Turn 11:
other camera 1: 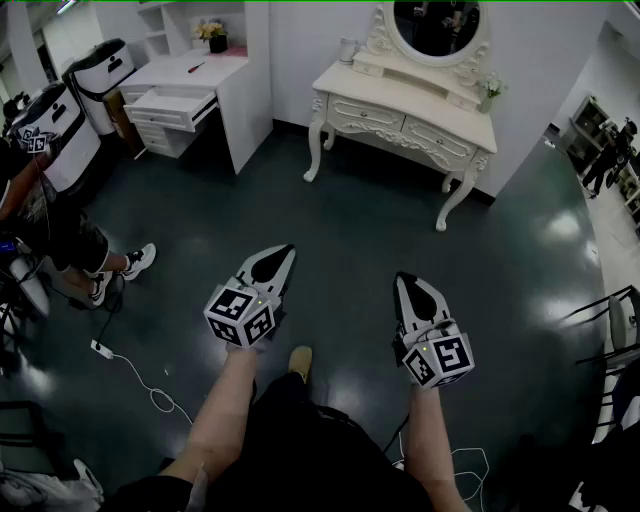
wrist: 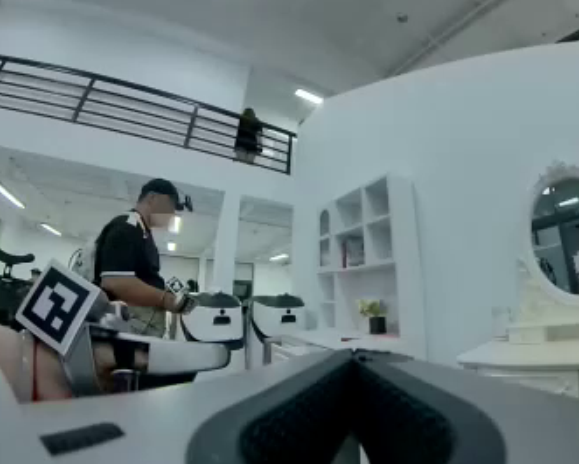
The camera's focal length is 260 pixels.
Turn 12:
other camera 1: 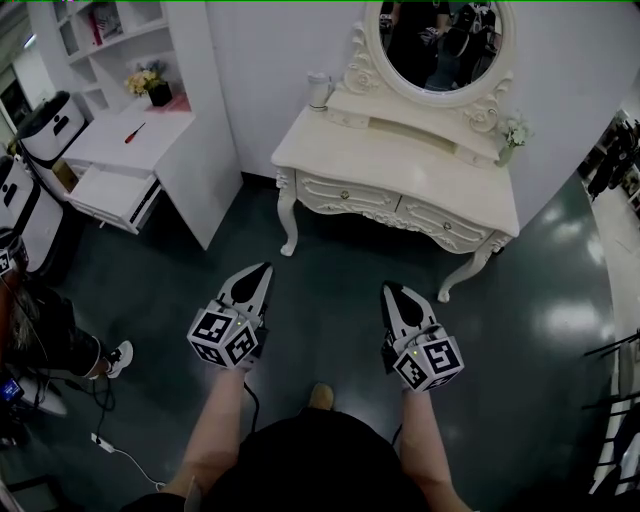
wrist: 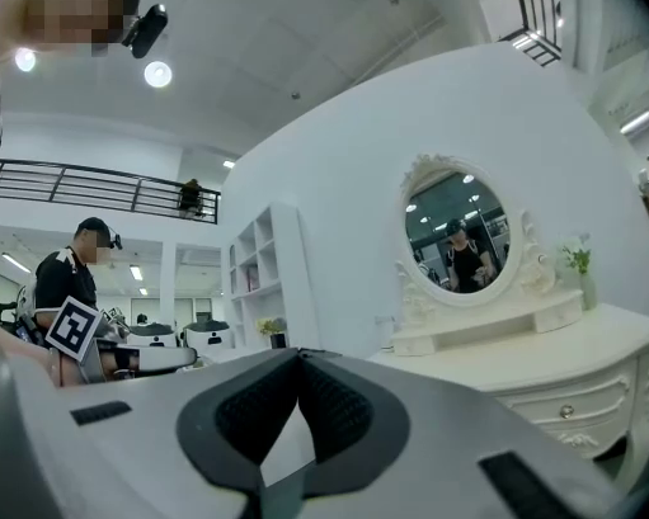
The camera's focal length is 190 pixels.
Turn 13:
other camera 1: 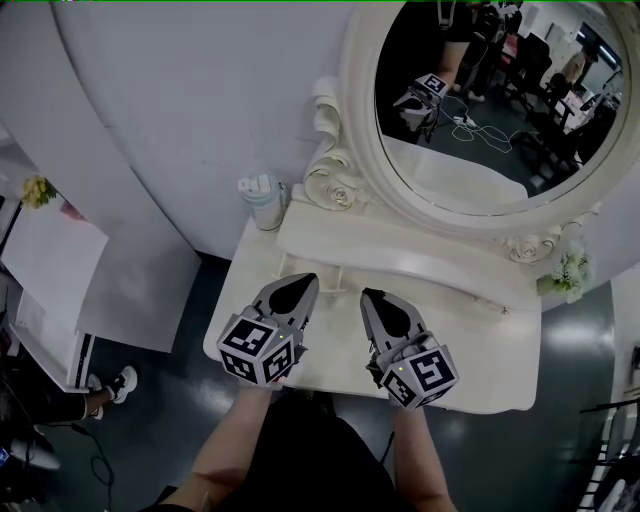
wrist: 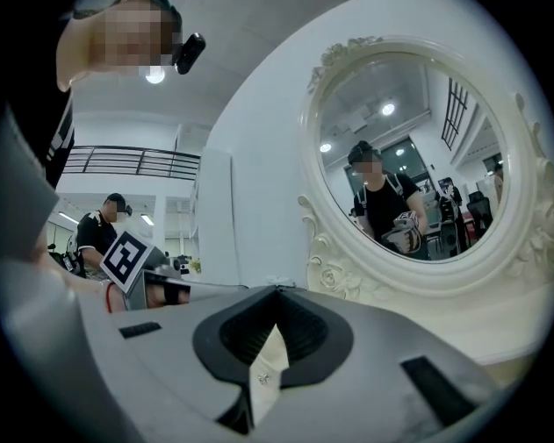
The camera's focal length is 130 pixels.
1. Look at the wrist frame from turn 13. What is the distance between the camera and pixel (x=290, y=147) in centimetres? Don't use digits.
Fifty centimetres
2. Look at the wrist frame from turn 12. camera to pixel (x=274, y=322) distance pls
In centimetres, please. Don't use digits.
One hundred thirty-four centimetres
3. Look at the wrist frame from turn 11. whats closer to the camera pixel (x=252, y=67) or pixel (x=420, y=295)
Pixel (x=420, y=295)
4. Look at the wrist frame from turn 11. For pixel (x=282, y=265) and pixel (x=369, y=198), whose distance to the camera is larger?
Pixel (x=282, y=265)
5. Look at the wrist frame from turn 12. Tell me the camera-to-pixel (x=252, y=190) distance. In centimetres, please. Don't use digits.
Two hundred twenty-seven centimetres
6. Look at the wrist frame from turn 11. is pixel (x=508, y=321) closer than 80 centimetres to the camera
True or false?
False
